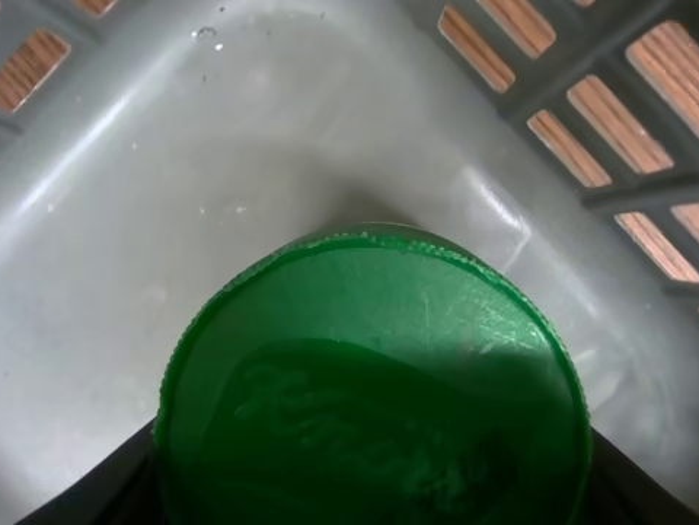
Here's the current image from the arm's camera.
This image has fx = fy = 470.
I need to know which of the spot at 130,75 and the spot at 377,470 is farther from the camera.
The spot at 130,75
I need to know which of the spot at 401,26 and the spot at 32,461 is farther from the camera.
The spot at 32,461
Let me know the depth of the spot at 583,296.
0.146 meters
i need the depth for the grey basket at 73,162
0.153 meters
